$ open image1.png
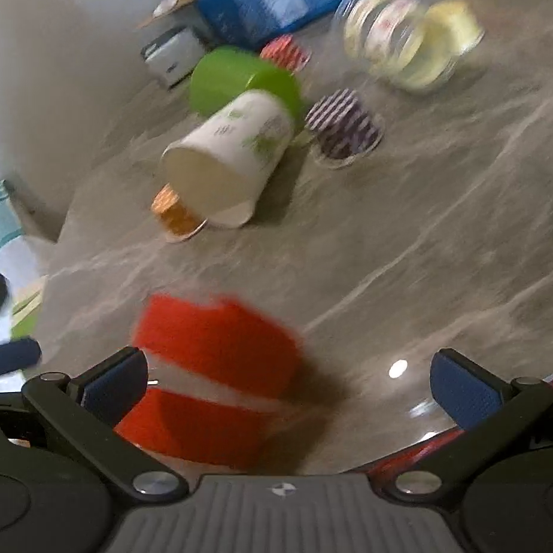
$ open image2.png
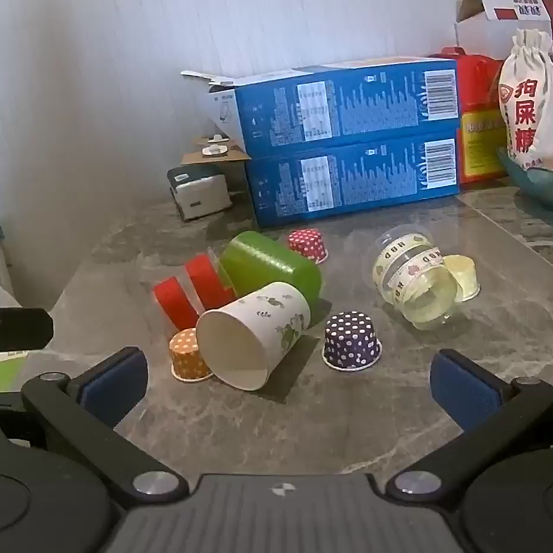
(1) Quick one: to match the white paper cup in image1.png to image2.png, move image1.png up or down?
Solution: Down
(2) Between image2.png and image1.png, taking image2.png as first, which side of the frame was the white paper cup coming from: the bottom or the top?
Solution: The bottom
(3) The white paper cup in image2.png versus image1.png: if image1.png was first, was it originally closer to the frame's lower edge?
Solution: No
